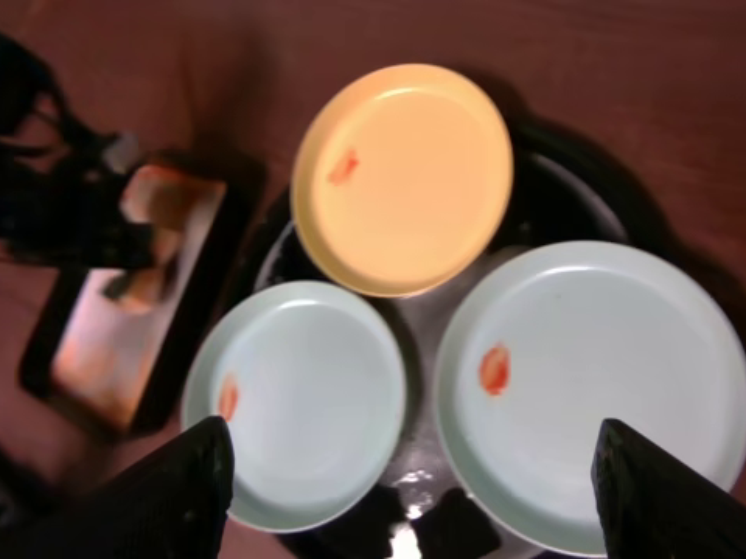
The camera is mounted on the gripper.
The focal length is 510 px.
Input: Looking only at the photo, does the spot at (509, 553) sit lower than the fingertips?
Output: yep
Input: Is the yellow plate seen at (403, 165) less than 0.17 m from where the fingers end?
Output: nope
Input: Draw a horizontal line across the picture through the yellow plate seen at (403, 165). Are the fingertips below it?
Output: yep
